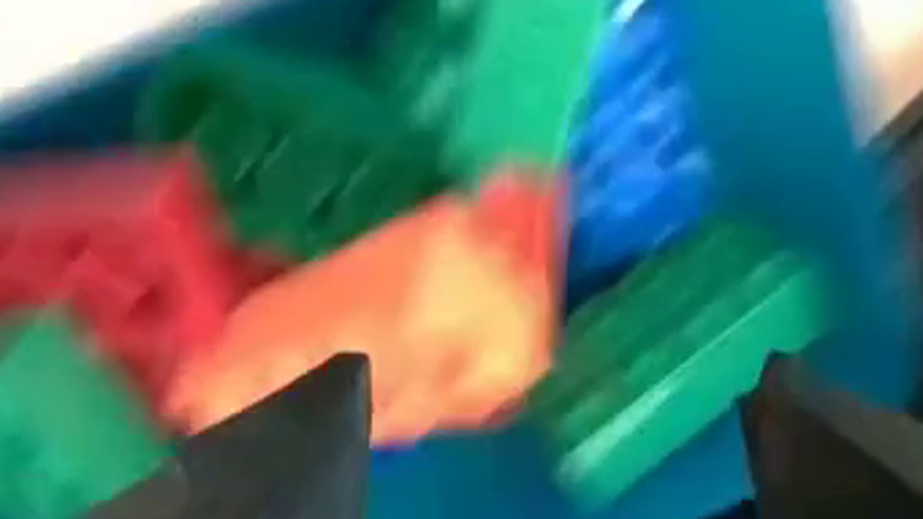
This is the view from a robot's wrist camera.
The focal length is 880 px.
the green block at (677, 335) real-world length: 2.5 inches
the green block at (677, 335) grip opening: 1.4 inches
